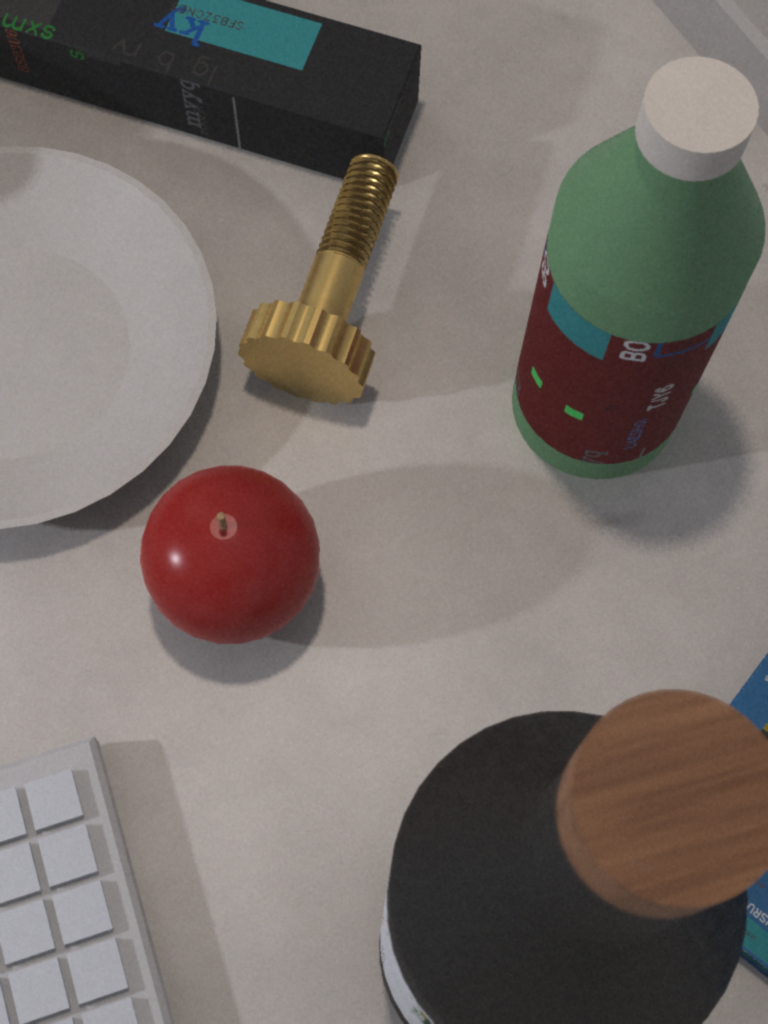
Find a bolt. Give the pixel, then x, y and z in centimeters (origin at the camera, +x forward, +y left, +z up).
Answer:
(316,325), at (51.0, 2.4, 6.5)

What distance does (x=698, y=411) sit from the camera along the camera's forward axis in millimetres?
553

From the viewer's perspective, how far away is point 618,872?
19.8cm

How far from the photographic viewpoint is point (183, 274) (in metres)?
0.549

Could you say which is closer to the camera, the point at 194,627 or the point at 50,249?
the point at 194,627

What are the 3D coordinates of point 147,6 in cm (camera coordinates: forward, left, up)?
(57.0, 9.2, 19.7)

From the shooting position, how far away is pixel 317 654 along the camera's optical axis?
0.518 m

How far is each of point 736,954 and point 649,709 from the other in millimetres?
120

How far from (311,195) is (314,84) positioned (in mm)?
45

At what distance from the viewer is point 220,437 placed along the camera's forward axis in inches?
21.51

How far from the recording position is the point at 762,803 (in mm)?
201

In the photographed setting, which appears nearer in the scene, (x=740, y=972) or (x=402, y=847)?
(x=402, y=847)

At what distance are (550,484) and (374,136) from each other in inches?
5.80

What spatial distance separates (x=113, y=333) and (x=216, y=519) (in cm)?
11.8

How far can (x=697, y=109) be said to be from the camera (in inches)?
14.96

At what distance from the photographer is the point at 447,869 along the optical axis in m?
0.286

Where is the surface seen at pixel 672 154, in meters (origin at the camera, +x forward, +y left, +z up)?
(0.380, -0.075, 0.093)

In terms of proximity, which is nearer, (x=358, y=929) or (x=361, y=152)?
(x=358, y=929)
